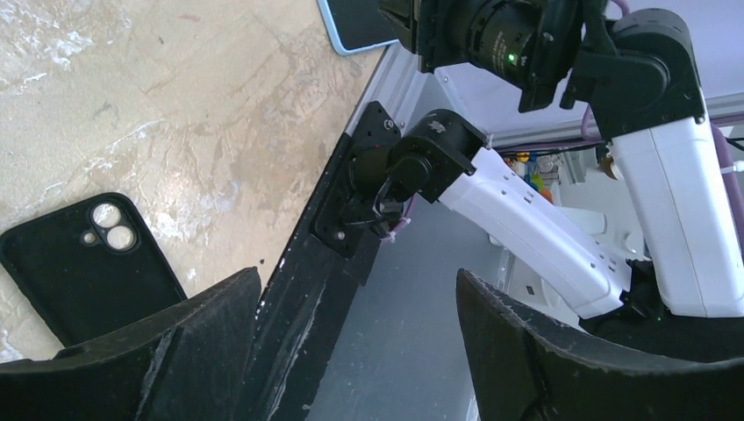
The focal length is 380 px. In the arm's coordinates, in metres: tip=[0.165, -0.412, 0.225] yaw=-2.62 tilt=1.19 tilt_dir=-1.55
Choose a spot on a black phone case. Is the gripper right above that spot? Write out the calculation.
Black phone case: at (94, 287)
Where the gripper would land: (150, 264)
Gap right in the image ≈ -0.034 m
Gap up in the image ≈ -0.015 m
Image right, in the arm's axes = (cos(yaw), sin(yaw)) = (cos(-2.62), sin(-2.62)) = (-0.867, -0.498)
Image up, in the arm's axes = (-sin(yaw), cos(yaw)) = (0.498, -0.867)
Move = gap right × image right + gap up × image up = -0.034 × (-0.867, -0.498) + (-0.015) × (0.498, -0.867) = (0.022, 0.030) m
Goal = tip + move = (0.165, -0.412) + (0.022, 0.030) = (0.187, -0.382) m
Length of the move = √(0.022² + 0.030²) = 0.037 m
Lined up (within 0.02 m)? 0.037 ≥ 0.02, so no
